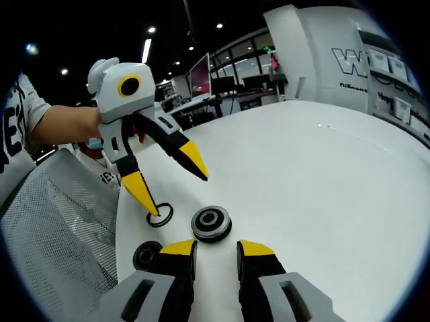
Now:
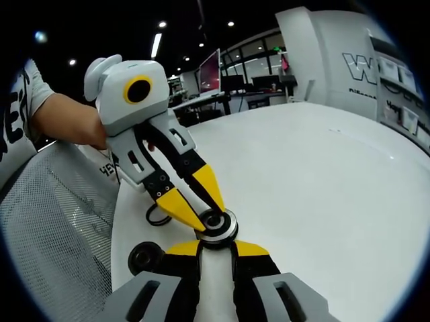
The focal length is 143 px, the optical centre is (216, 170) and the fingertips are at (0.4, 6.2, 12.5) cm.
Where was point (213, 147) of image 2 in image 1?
[206, 148]
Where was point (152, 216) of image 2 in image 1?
[153, 218]
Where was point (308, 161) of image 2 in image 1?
[298, 158]
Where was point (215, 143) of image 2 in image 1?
[208, 144]
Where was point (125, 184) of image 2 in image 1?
[124, 189]
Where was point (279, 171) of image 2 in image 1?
[270, 169]
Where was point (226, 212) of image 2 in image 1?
[219, 209]
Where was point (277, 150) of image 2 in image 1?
[268, 149]
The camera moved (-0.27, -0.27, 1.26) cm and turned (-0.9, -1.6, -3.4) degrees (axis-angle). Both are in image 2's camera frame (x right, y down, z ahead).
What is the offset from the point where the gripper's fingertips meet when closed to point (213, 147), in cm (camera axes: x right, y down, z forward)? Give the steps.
In image 1: (206, 148)
Lens distortion: small
Without the rotation = (206, 148) rotated by (0.9, 1.6, 3.4) degrees = (211, 145)
Parallax in x = 211 - 213 = -2 px, too small to triangulate
Depth by eye ≈ 32.2 cm
Right of the camera = (x - centre x) · depth / focal length = (213 - 216) · 32.2 / 143 = -0.7 cm
Down from the camera = (y - centre y) · depth / focal length = (147 - 170) · 32.2 / 143 = -5.2 cm
Offset = (right, down, depth) - fingertips = (-0.7, -5.2, 32.2) - (0.4, 6.2, 12.5) = (-1.1, -11.4, 19.7) cm
Between the fingers? no
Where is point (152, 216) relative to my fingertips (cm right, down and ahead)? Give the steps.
In image 1: (153, 218)
Lens distortion: too large to triangulate
Depth by eye ≈ 17.3 cm
Right of the camera ≈ -8.7 cm
Down from the camera ≈ 6.3 cm
Offset = (right, down, depth) - fingertips = (-8.7, 6.3, 17.3) - (0.4, 6.2, 12.5) = (-9.1, 0.1, 4.8) cm
Between the fingers? no
